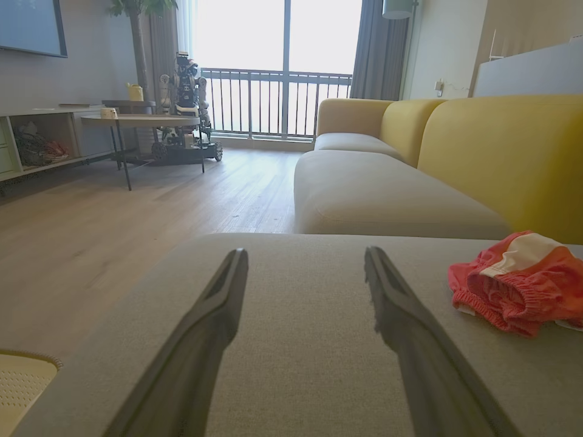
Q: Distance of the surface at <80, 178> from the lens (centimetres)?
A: 236.8
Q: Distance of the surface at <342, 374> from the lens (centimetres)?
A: 26.7
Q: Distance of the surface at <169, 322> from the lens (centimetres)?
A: 33.7
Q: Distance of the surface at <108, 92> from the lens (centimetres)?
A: 306.8
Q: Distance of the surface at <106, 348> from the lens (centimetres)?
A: 31.1
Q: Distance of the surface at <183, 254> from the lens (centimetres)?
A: 50.8
